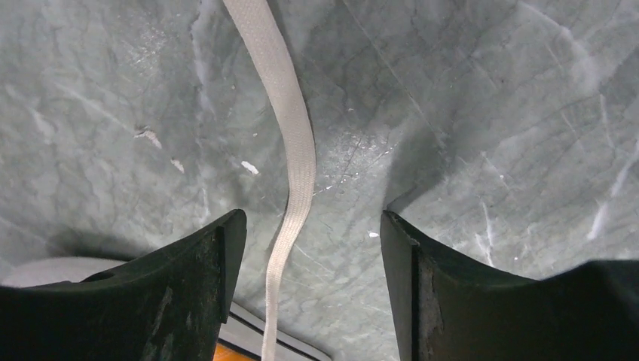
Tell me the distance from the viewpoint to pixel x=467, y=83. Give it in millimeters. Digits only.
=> 103
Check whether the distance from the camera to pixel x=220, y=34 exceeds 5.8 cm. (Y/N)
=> Y.
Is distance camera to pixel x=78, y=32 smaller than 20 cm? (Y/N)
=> Y.
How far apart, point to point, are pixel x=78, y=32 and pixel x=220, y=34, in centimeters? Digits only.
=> 4.7
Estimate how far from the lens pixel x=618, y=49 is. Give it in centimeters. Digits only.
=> 9.2
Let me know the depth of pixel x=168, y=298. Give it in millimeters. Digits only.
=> 77
